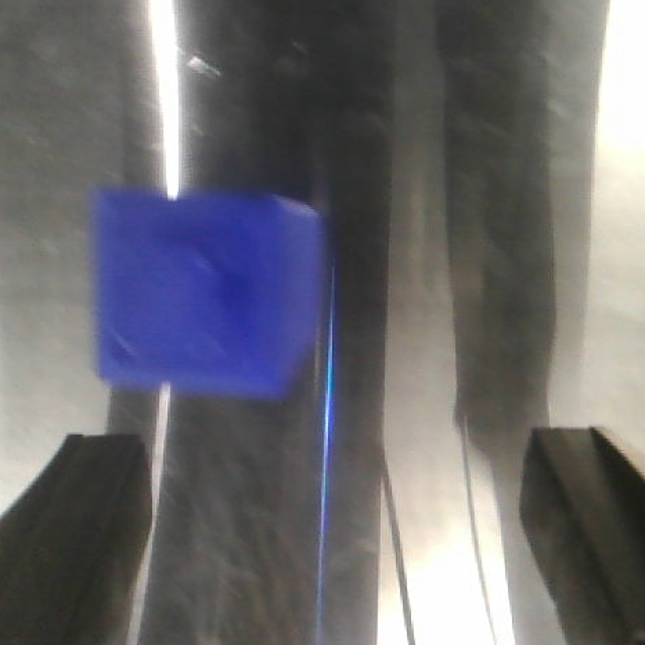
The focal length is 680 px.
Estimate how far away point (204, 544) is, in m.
0.237
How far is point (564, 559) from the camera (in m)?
0.093
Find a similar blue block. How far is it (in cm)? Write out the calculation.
Location: (212, 277)
Edge pixels: (204, 393), (211, 192)
Apparent size = √((211 - 204)² + (393 - 192)²) = 201 px
True size ≈ 4.7 cm
Distance = focal length × true size / apparent size = 680 × 4.7 / 201 = 15.9 cm
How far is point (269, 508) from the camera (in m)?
0.235
